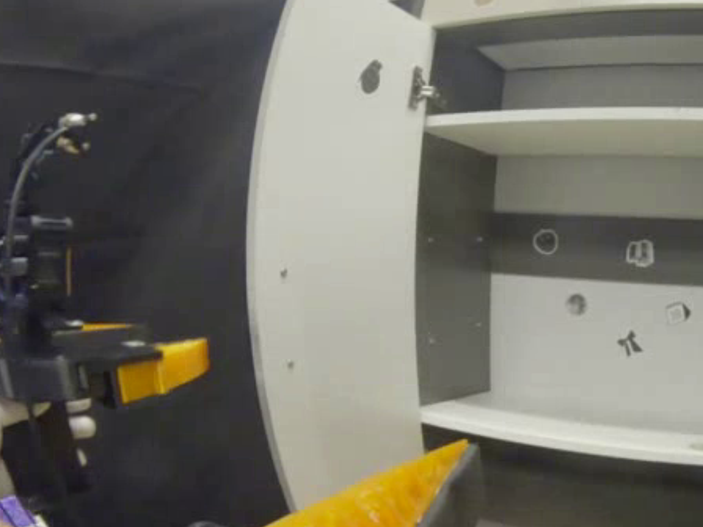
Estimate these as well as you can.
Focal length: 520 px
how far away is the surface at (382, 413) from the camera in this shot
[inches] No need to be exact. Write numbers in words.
Twenty-four inches.
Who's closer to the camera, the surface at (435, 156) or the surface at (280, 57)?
The surface at (280, 57).
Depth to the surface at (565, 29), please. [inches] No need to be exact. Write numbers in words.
Twenty-two inches.
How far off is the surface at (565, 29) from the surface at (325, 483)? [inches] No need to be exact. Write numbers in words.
Twenty-eight inches.
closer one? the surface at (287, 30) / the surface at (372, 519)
The surface at (372, 519).
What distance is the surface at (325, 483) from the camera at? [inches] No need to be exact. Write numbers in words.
Twenty-one inches.
